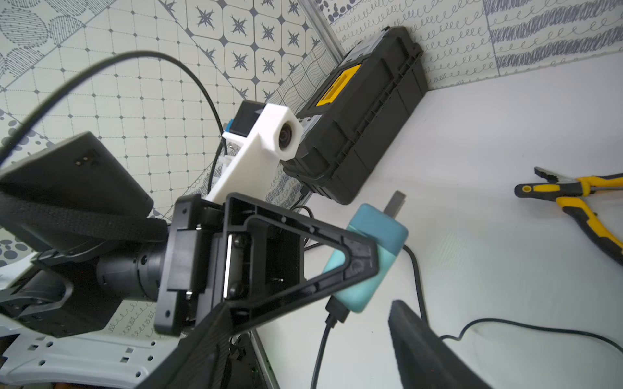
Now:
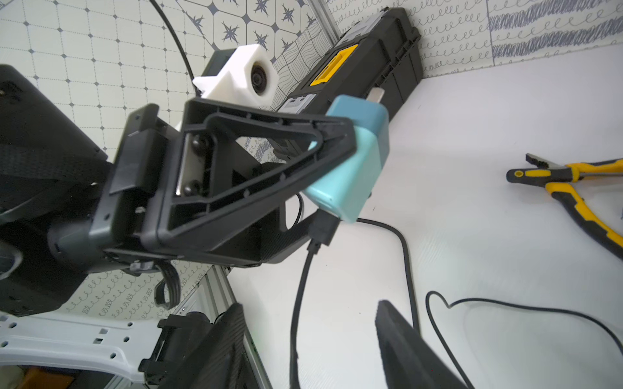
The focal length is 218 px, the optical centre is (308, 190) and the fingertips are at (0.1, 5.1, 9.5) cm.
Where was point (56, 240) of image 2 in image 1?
[104, 272]
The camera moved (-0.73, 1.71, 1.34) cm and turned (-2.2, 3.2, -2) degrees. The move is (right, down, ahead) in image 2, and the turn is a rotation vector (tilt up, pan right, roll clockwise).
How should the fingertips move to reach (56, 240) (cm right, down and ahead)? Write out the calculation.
Match in image 1: (104, 272)
Lens distortion: small, but non-square pixels can throw off triangulation
Estimated depth ≈ 13.4 cm
Right of the camera ≈ -15.5 cm
Down from the camera ≈ 2.9 cm
Offset = (right, down, depth) - fingertips = (-15.5, 2.9, 13.4) - (0.1, 5.1, 9.5) = (-15.6, -2.2, 3.9) cm
Between the fingers? no
